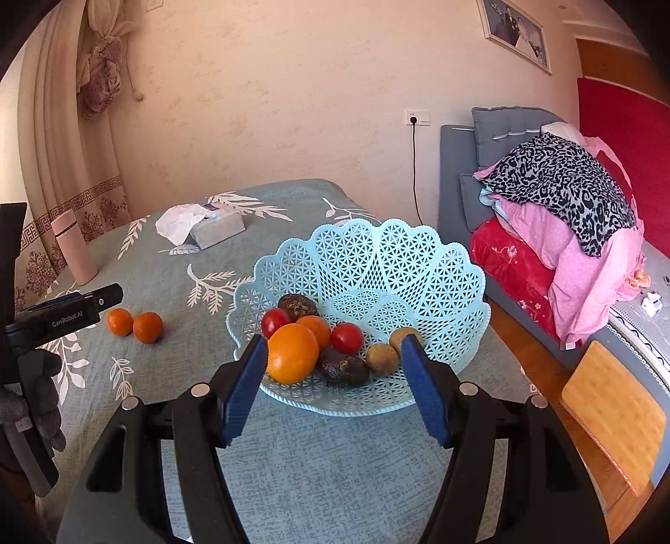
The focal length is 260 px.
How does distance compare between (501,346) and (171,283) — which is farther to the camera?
(171,283)

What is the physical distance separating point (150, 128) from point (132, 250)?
2.618 ft

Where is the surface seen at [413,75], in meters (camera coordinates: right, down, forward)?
(0.443, -1.082, 1.044)

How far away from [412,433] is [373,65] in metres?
1.435

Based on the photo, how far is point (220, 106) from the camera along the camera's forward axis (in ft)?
2.901

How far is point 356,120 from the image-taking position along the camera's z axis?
43.77 inches

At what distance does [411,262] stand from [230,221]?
317 mm

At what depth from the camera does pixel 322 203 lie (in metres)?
0.519

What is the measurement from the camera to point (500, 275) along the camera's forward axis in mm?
1117

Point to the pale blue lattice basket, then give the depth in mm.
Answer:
[377,268], 283 mm

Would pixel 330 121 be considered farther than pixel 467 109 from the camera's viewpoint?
No

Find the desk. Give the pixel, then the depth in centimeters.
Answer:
(318, 473), 13.1 centimeters

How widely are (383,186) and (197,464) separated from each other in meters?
1.438

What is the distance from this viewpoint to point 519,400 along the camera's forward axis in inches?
5.86

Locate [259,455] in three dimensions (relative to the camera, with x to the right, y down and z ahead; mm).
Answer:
(-51, 127, 143)

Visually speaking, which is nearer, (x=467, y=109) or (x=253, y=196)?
(x=253, y=196)

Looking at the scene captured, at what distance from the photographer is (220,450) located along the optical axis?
14.4 centimetres

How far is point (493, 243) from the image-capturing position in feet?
3.737

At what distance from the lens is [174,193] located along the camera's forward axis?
39.48 inches

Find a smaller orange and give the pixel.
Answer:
[316, 329]
